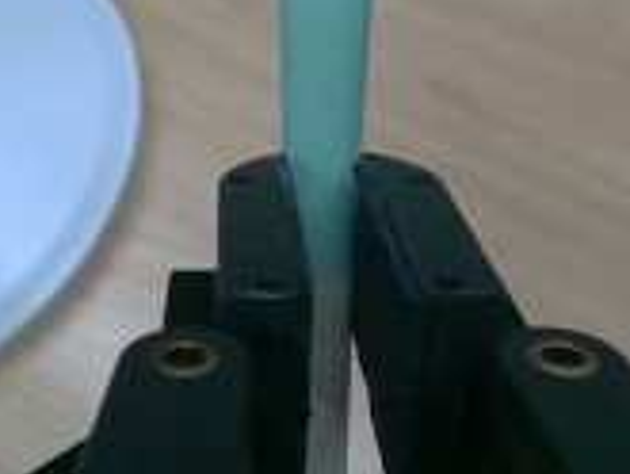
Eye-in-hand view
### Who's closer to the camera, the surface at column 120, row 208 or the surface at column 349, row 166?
surface at column 349, row 166

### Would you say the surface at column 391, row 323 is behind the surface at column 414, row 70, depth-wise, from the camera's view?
no

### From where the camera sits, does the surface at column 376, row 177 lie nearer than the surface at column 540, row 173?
yes

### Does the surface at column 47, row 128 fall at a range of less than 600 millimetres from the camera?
yes

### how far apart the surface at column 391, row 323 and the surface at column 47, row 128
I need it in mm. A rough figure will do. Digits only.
215

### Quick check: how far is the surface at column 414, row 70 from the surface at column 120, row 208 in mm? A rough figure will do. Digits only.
115

